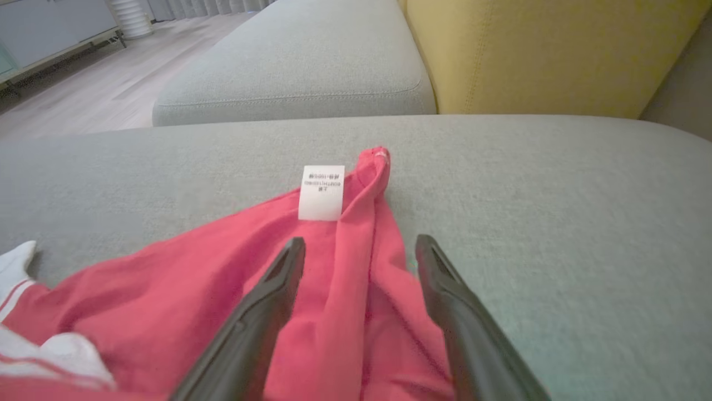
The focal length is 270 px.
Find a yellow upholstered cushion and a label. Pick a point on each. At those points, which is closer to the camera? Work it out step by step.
Yellow upholstered cushion: pixel (545, 50), depth ≈ 35.2 cm
Label: pixel (322, 192), depth ≈ 16.1 cm
Comparison: 16.1 < 35.2
Closer: label
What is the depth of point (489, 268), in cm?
16.5
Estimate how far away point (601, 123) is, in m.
0.306
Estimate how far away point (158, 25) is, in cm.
291.1
